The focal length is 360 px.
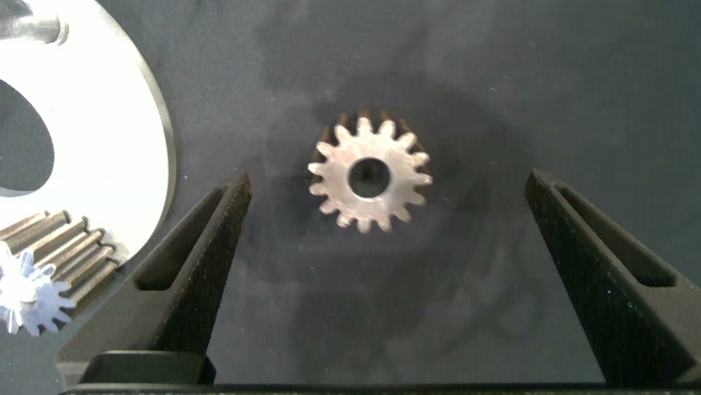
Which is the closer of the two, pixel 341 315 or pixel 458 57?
pixel 458 57

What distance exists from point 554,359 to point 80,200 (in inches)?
9.29

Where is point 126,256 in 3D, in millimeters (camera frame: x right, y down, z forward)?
(-100, 25, 155)

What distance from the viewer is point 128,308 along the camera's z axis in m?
0.071

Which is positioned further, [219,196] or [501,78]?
[501,78]

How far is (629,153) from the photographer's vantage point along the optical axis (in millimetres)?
143

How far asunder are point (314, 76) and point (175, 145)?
0.063m

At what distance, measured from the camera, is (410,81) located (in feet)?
0.437

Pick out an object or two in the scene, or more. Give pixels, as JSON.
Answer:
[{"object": "loose gear", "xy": [369, 173]}]

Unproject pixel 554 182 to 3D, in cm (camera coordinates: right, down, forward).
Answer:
(6.3, -0.5, 11.2)

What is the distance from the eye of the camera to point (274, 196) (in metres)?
0.152

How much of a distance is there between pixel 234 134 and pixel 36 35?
71 millimetres

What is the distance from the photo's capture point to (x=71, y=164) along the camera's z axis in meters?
0.139

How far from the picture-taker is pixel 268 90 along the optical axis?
13.5 cm

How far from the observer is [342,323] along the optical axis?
0.177 meters

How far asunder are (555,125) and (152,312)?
147mm

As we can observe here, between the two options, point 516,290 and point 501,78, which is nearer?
point 501,78

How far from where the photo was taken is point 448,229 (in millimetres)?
157
